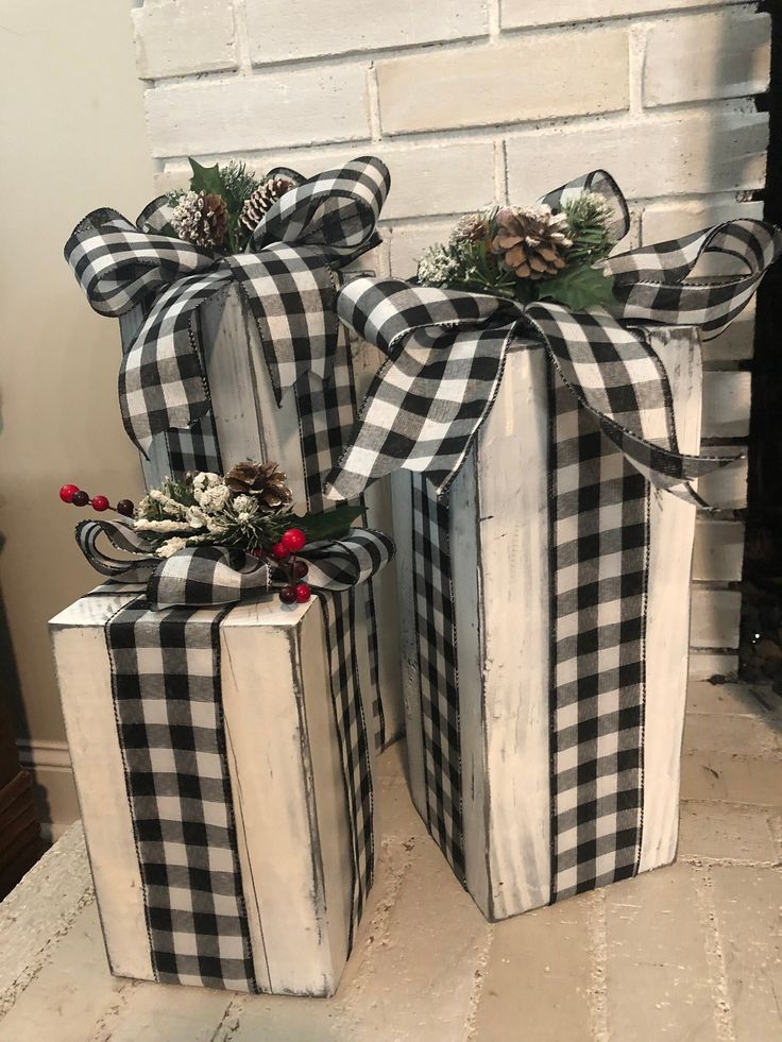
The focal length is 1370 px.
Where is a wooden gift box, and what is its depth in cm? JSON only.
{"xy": [525, 634], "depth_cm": 88.8}
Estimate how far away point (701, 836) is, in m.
1.00
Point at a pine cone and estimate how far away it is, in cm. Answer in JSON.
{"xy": [531, 241], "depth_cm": 84.8}
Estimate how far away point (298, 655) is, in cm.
82.4
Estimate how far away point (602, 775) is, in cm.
93.4
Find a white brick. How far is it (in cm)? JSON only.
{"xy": [645, 155], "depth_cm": 110.4}
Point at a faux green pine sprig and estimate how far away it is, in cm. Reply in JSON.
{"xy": [528, 255], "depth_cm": 85.2}
